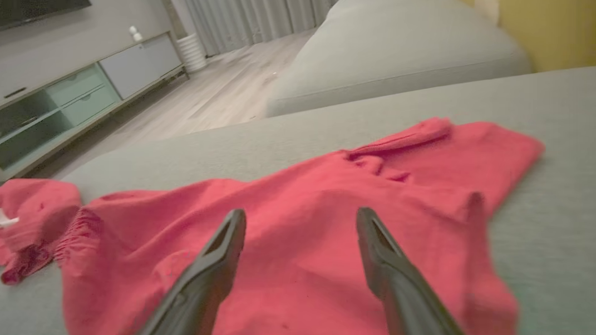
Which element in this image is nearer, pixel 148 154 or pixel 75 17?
pixel 148 154

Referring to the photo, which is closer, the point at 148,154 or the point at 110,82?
the point at 148,154

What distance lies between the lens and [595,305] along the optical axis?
0.402 feet

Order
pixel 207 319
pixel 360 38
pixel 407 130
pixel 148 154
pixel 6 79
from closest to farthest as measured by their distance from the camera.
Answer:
pixel 207 319, pixel 407 130, pixel 148 154, pixel 360 38, pixel 6 79

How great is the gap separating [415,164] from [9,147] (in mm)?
2325

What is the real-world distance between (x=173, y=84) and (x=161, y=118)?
117.8 centimetres

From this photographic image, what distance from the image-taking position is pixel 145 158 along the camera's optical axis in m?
0.44

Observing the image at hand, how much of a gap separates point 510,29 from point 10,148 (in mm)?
2455

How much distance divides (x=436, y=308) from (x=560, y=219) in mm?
165

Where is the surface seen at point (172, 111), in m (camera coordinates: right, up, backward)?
(-0.984, 0.439, -2.189)

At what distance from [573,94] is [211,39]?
166.92 inches

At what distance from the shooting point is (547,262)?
145 mm

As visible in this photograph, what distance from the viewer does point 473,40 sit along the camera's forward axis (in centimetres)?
56.9

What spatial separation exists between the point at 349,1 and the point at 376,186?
6.058ft

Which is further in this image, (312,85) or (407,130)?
(312,85)

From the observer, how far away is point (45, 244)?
0.28m

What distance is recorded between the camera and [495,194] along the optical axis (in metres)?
0.18

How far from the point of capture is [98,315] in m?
0.16

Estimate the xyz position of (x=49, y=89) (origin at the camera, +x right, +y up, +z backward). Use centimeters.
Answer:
(-162.9, 51.6, -179.4)

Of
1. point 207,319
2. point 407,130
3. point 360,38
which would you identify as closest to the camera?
point 207,319

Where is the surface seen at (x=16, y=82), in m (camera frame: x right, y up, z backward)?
(-1.992, 0.606, -1.907)

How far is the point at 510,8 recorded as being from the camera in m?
0.64

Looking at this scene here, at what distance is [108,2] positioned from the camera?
104.86 inches
